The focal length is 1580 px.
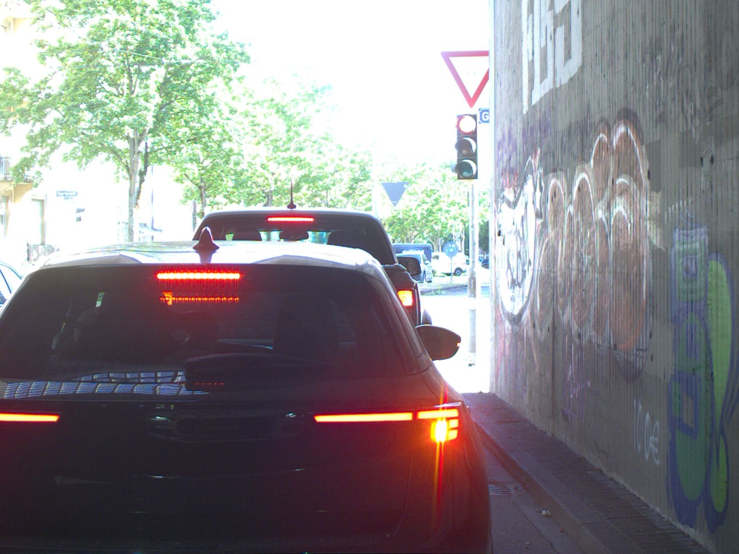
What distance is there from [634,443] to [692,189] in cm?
209

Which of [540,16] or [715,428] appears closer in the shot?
[715,428]

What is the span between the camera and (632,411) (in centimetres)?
949

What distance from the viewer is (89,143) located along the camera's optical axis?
5982 cm

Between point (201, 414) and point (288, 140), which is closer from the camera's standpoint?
point (201, 414)

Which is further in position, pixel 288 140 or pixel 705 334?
pixel 288 140

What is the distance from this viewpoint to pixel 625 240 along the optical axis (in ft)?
31.9

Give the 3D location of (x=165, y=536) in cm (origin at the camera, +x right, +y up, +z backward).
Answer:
(-55, -69, -423)

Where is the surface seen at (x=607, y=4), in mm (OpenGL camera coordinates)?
(1544, 1757, -10284)

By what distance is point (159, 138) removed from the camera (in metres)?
57.7

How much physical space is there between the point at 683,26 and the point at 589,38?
9.60 feet

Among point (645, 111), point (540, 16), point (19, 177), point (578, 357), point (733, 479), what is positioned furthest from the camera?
point (19, 177)

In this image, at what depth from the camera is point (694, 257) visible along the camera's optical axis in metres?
7.89

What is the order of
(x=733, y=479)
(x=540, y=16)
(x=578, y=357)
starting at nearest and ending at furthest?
(x=733, y=479) < (x=578, y=357) < (x=540, y=16)

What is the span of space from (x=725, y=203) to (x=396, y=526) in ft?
11.8

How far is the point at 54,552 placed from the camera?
13.8 ft

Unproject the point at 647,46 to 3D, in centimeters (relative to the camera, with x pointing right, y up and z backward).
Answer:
(158, 131, -905)

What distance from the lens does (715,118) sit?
24.6ft

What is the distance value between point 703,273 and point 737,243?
63 centimetres

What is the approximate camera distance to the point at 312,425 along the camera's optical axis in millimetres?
4302

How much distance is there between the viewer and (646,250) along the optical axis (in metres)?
9.14

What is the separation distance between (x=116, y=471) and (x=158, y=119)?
49.7m

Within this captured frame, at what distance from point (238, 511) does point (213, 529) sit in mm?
85
